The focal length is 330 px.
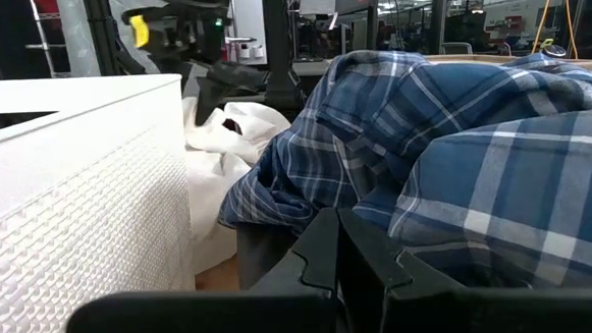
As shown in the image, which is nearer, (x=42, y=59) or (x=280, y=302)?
(x=280, y=302)

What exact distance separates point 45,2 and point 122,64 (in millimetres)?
2007

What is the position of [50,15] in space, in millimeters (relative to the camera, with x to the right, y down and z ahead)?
(-1552, -954, 2120)

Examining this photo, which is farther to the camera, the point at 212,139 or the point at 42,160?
the point at 212,139

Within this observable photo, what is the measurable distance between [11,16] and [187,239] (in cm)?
252.9

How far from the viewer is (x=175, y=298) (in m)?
0.035

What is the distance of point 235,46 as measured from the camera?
249.2 cm

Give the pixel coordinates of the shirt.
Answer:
(466, 134)

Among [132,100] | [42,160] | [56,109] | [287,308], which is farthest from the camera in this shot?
[56,109]

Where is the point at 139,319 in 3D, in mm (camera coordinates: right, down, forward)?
(-16, 16, 35)

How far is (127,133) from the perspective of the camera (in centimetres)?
17.7

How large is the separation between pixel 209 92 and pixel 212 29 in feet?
0.250

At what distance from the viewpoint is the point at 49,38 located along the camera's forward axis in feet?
7.116

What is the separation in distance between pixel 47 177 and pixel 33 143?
0.015 meters

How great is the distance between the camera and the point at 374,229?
8.6 centimetres

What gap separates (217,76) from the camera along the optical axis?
0.395 m

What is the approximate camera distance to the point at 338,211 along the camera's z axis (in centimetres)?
10.2

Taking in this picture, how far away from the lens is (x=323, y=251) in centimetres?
7.4
